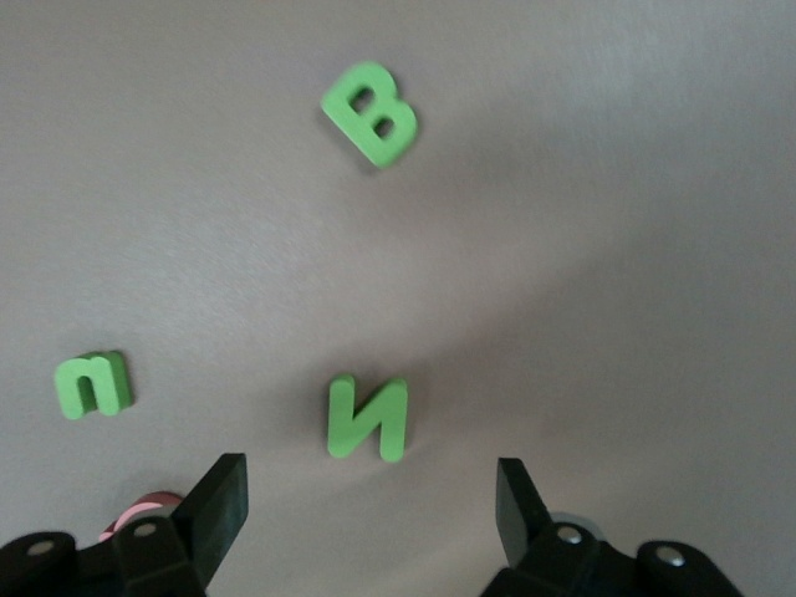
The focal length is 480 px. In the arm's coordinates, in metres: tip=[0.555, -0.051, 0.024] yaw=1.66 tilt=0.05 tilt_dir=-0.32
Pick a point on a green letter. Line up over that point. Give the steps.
Green letter: pixel (386, 411)
Where the gripper would land: (377, 448)
Gap right in the image ~ 0.004 m
Gap up in the image ~ 0.019 m
Image right, in the arm's axes = (cos(yaw), sin(yaw)) = (cos(1.66), sin(1.66)) = (-0.089, 0.996)
Image up, in the arm's axes = (-sin(yaw), cos(yaw)) = (-0.996, -0.089)
Move = gap right * image right + gap up * image up = 0.004 * (-0.089, 0.996) + 0.019 * (-0.996, -0.089) = (-0.019, 0.002) m
Goal = tip + move = (0.555, -0.051) + (-0.019, 0.002) = (0.536, -0.049) m
Length of the move = sqrt((-0.019)**2 + 0.002**2) = 0.019 m
Lined up already (within 0.02 m)? 0.019 < 0.02, so yes
